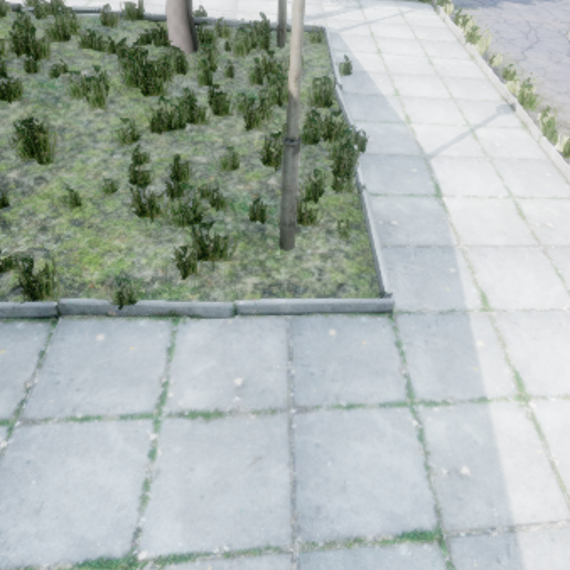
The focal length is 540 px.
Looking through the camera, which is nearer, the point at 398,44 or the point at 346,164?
the point at 346,164

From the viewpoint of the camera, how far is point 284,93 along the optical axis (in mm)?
8243

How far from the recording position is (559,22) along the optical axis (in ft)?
41.5

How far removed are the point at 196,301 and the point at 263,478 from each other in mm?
1841

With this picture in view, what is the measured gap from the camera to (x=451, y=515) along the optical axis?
394 centimetres

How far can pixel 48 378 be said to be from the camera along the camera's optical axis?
15.5ft

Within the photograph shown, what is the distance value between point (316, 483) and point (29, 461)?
1993 mm

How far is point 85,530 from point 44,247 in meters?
2.95

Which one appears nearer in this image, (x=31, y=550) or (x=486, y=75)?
(x=31, y=550)

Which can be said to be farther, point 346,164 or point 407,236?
point 346,164

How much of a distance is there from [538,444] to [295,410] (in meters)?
1.95

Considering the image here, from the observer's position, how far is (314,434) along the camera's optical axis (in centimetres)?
438

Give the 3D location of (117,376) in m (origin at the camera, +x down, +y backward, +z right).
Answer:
(0.69, -4.74, -1.31)

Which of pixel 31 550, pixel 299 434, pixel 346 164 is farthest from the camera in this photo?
pixel 346 164

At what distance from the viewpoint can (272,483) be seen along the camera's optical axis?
13.5 ft

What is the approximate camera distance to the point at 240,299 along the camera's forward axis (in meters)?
5.37

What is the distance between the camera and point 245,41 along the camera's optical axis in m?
9.81

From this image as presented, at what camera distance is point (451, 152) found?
751cm

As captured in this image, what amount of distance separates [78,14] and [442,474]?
1088cm

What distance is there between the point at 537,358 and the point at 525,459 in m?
1.06

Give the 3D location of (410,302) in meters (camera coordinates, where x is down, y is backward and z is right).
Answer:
(0.16, -5.37, 1.28)

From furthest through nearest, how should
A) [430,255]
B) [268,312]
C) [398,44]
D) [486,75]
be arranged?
[398,44] → [486,75] → [430,255] → [268,312]

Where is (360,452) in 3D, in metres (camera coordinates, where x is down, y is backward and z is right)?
(1.24, -4.27, 0.60)
